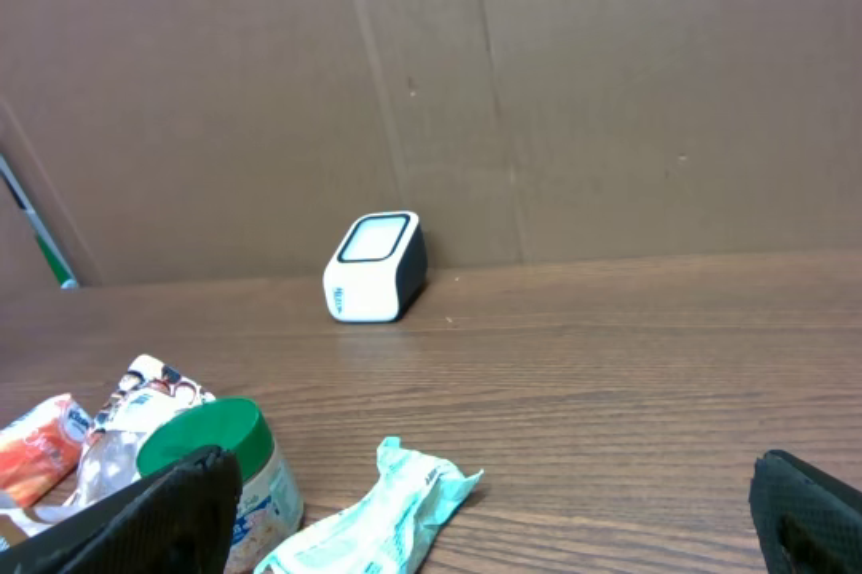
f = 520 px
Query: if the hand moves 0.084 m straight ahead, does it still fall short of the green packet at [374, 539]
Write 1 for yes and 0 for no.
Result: 1
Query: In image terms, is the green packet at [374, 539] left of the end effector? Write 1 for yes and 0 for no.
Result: 1
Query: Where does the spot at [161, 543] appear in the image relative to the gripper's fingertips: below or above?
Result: below
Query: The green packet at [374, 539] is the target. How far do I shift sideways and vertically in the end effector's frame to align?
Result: left: 0.072 m; down: 0.168 m
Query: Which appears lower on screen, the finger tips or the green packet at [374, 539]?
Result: the green packet at [374, 539]
